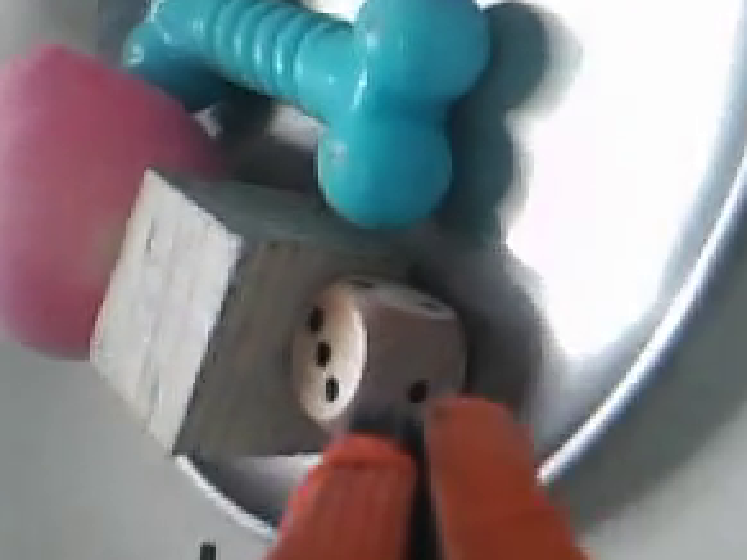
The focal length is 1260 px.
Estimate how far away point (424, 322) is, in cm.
27.2
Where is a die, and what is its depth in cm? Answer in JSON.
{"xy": [376, 348], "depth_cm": 26.4}
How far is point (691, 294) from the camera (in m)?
0.239
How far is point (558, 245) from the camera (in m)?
0.269
